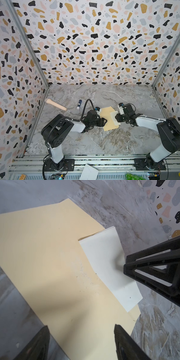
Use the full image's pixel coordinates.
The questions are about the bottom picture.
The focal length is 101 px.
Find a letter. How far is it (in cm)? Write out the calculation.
Pixel: (105, 261)
Endpoints: (96, 233), (130, 310)
Size in pixels = sqrt((130 - 96)^2 + (310 - 233)^2) = 84 px
Real size: about 13.7 cm
Depth = focal length * real size / size in pixels = 101 * 13.7 / 84 = 16.5 cm
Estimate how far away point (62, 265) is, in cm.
13.1
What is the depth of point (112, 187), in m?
0.272
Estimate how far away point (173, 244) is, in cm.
13.9
